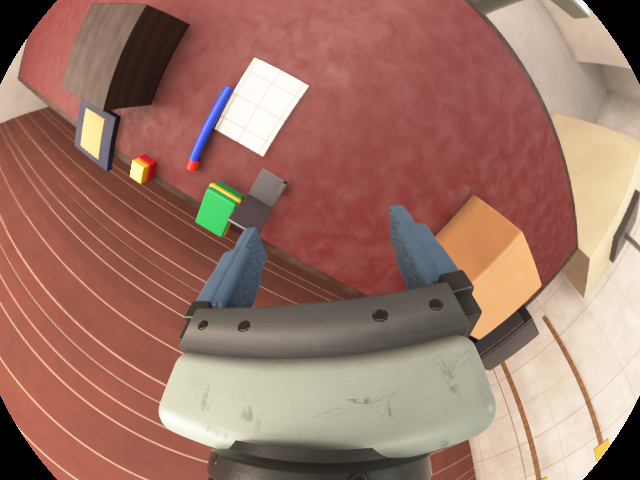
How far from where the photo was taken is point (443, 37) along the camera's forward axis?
0.231 m

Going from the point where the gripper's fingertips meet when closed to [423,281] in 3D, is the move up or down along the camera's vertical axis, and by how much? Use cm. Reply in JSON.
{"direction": "down", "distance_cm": 2.2}

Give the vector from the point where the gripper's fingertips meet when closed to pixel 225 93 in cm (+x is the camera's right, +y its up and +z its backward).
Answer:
(-17.4, 26.1, -14.6)

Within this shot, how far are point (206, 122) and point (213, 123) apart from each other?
0.56 inches

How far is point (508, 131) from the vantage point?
1.035 ft

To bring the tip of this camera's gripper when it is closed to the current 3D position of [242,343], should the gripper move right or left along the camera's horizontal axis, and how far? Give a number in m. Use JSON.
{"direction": "left", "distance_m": 0.027}

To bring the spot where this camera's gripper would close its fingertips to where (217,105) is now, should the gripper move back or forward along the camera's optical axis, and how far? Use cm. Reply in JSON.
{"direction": "forward", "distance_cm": 15.5}

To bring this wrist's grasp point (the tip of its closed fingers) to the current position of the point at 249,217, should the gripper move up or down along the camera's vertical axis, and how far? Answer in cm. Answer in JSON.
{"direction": "up", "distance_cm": 3.5}

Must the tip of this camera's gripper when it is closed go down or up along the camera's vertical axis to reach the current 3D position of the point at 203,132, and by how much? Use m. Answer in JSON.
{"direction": "up", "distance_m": 0.199}

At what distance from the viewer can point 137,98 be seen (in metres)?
0.250

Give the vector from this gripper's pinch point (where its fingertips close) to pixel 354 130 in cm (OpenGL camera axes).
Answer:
(6.0, 19.6, -20.2)

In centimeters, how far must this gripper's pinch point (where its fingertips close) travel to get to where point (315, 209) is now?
29.7

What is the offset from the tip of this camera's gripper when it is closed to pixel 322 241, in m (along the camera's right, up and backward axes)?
(0.003, -0.008, -0.332)

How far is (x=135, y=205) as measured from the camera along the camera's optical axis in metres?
0.834

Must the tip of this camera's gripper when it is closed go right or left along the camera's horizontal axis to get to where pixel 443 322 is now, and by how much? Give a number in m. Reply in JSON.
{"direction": "right", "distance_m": 0.032}

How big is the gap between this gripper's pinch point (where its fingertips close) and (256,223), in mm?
243

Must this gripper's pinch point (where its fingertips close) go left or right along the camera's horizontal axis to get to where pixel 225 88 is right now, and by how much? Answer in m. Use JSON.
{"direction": "left", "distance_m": 0.174}

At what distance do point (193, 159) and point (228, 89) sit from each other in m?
0.153

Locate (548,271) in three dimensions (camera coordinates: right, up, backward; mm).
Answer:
(1007, -139, -550)

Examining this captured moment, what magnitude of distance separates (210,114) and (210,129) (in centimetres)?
3.0
